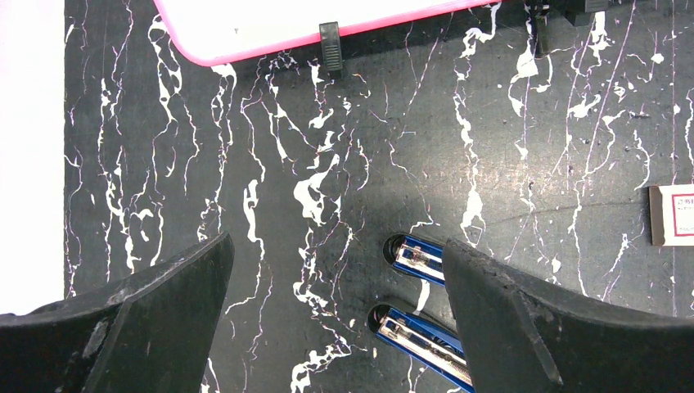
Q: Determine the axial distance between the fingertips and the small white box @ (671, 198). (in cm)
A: approx. 6.0 cm
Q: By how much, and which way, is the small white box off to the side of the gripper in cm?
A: 21.1 cm to the right
